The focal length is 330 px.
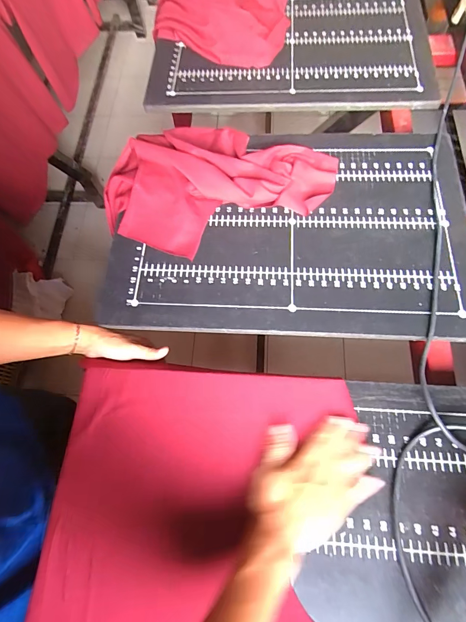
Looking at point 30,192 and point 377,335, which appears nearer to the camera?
point 377,335

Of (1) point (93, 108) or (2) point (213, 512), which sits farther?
(1) point (93, 108)

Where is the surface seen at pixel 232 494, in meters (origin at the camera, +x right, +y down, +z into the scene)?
(0.000, 0.228, 0.415)

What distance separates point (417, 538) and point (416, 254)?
0.394 metres

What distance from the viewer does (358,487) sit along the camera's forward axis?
409 mm

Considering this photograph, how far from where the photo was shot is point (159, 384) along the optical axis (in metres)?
0.490

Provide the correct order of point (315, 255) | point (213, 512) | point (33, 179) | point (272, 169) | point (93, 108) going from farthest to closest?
point (93, 108) > point (33, 179) > point (272, 169) > point (315, 255) > point (213, 512)

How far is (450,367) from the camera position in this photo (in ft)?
1.668

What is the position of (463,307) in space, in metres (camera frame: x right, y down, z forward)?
(0.347, -0.005, 0.492)

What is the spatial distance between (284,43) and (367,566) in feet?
3.197

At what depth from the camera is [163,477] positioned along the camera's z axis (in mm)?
443

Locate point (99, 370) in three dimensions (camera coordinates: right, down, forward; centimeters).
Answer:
(-20.2, 9.0, 50.8)

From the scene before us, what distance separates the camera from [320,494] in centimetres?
39.5

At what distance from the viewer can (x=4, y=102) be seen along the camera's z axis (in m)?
1.064

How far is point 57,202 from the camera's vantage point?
1.825 metres

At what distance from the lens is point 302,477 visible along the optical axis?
0.402 meters

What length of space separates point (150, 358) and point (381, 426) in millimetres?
352

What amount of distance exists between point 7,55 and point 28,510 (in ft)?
4.123

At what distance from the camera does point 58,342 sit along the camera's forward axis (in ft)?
1.567

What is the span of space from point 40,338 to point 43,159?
1.003 meters

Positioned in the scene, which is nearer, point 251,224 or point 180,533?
point 180,533

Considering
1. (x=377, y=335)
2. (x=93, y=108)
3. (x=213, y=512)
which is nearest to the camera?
(x=213, y=512)

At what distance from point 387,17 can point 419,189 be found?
53.0 centimetres
